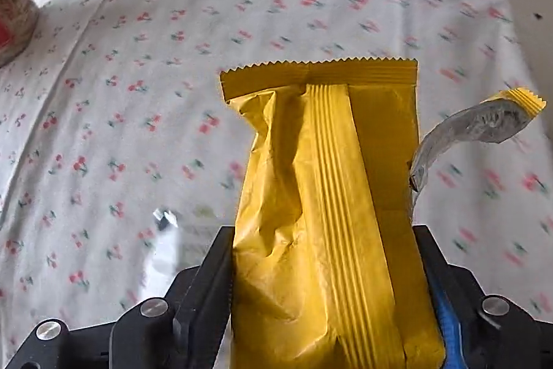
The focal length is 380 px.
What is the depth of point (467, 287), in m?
0.08
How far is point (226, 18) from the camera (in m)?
0.30
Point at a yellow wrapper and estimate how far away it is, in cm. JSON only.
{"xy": [334, 325], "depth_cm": 7.6}
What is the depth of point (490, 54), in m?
0.26
